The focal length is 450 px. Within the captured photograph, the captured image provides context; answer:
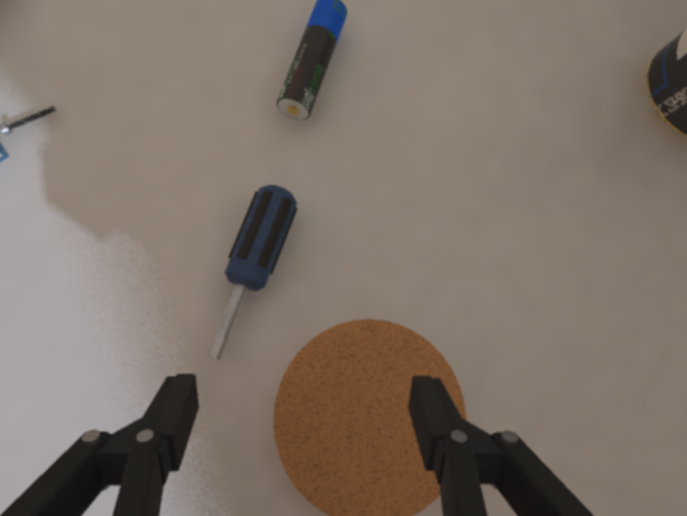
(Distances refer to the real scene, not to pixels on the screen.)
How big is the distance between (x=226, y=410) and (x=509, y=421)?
0.132 m

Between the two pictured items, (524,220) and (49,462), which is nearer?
(49,462)

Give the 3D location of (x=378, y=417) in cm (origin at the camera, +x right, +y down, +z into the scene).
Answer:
(1.6, 7.2, 20.4)

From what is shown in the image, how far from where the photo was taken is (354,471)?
0.198 meters

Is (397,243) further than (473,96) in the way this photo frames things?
No

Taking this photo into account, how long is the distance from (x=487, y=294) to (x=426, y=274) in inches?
1.28

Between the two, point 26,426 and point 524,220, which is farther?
point 524,220

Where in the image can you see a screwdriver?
(255,252)

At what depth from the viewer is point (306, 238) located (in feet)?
0.730

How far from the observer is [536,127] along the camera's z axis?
25.3 cm

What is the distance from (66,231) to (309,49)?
0.489 ft

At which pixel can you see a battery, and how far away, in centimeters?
(312, 58), 22.4 centimeters

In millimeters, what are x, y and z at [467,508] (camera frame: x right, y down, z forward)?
(30, 61, 112)

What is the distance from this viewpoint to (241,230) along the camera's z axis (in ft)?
0.672

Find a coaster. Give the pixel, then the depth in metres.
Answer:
[359, 421], 0.203 metres

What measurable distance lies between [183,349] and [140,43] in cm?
16.4

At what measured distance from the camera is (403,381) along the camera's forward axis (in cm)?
20.9

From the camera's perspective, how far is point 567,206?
244 millimetres

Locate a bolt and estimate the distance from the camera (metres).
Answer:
(23, 121), 0.214 metres

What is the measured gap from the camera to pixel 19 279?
201 mm

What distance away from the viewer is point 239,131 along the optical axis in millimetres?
231
